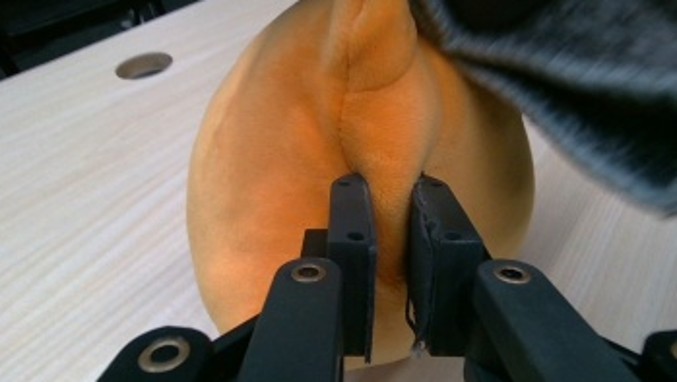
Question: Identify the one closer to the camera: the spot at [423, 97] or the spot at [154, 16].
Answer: The spot at [423, 97] is in front.

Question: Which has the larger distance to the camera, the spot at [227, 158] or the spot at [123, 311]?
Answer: The more distant is the spot at [123, 311].

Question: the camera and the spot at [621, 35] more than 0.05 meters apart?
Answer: yes

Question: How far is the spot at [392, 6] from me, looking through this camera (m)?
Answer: Looks like 0.104 meters.

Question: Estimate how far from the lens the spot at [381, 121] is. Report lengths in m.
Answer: Approximately 0.092 meters.

